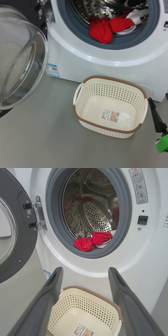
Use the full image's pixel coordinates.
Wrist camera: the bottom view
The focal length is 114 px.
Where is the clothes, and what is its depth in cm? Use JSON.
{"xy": [93, 240], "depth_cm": 47.9}
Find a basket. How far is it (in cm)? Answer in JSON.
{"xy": [90, 293], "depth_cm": 49.8}
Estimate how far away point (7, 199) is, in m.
0.38
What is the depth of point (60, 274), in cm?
8.8
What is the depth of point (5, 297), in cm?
66.8
